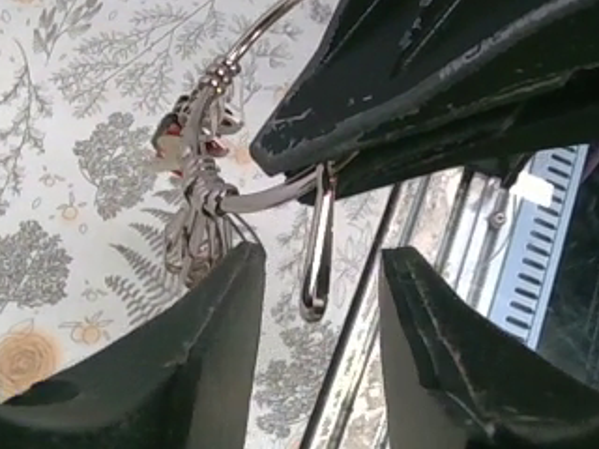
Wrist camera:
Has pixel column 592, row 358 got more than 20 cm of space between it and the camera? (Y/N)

Y

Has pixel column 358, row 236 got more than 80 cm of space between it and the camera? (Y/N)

N

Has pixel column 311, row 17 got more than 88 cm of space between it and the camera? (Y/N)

N

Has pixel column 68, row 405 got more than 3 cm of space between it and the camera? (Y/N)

Y

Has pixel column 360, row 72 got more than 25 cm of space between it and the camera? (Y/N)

N

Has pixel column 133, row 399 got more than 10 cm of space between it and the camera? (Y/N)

N

